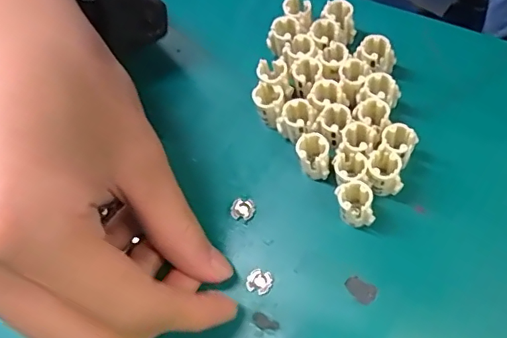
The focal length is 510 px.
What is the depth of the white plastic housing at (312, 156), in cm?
23.3
